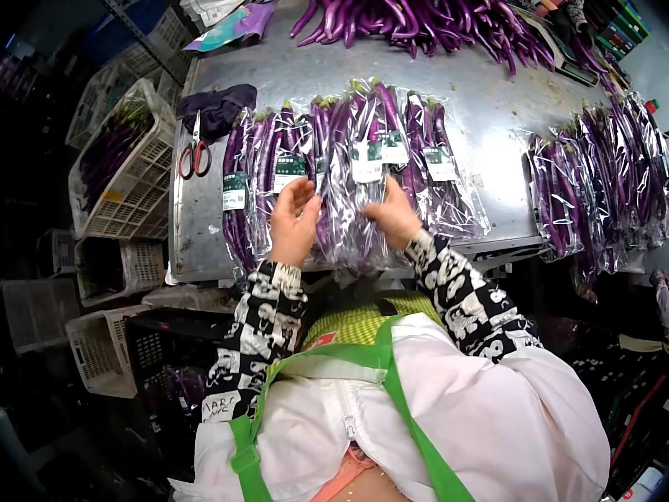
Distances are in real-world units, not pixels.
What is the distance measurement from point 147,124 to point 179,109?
0.44 metres

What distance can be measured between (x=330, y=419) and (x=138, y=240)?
1448 mm

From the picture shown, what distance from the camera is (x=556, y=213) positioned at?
0.48 meters

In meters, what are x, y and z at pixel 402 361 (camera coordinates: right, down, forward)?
(0.064, 0.104, 0.220)

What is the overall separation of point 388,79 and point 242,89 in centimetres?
37.9

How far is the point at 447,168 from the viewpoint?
478mm

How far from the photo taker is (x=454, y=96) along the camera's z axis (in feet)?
1.79

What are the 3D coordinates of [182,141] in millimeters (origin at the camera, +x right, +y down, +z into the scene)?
(-415, -296, 566)

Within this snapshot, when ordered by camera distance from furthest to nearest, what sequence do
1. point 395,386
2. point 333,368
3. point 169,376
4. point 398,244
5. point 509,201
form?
point 169,376 → point 509,201 → point 398,244 → point 333,368 → point 395,386

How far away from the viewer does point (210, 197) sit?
0.56m

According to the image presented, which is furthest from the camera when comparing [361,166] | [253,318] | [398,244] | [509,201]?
[509,201]

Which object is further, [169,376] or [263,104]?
[169,376]

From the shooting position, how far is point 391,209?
1.220 feet

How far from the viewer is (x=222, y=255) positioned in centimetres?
54.5

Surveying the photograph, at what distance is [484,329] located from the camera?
0.31 meters

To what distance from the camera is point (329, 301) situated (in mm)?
1321

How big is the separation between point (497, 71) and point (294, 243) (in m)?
0.85

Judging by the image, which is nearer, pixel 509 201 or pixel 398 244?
pixel 398 244

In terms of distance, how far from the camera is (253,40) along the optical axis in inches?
24.04

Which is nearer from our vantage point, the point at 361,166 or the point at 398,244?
the point at 398,244

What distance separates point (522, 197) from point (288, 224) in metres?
0.59

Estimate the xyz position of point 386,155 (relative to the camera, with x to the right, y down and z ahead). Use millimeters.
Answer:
(102, -188, 477)

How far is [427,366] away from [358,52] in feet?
2.52
